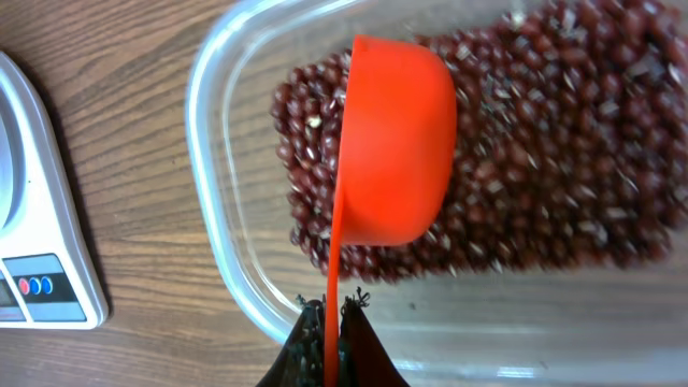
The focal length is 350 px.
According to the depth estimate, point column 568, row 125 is 116 mm from the camera.
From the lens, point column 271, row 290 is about 205 mm away.
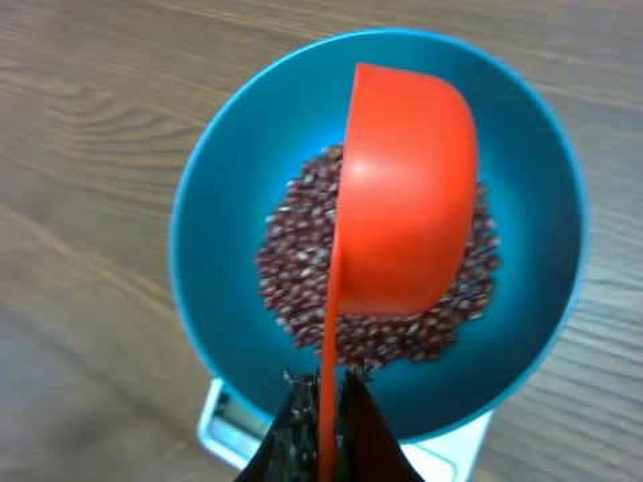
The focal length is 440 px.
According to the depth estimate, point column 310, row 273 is 219 mm from the camera.
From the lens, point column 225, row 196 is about 218 mm away.
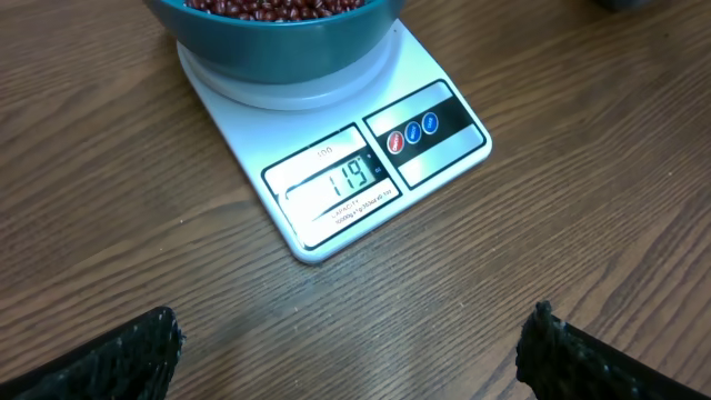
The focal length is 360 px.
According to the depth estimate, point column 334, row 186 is 217 mm from the camera.
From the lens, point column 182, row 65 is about 234 mm away.
